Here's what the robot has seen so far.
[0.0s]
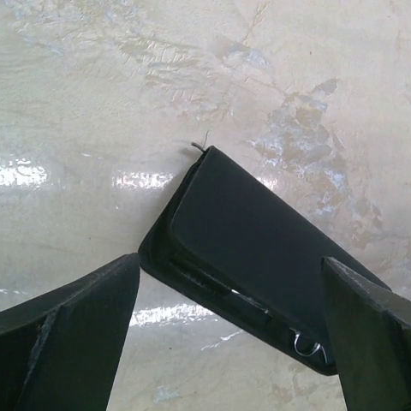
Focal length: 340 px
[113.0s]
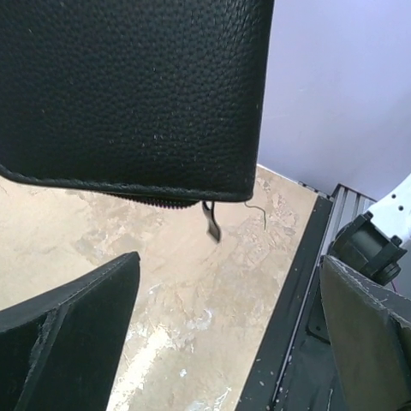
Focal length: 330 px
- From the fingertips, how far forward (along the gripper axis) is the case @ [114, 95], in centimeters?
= 2.1
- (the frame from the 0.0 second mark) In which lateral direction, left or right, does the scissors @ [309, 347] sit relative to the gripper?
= right
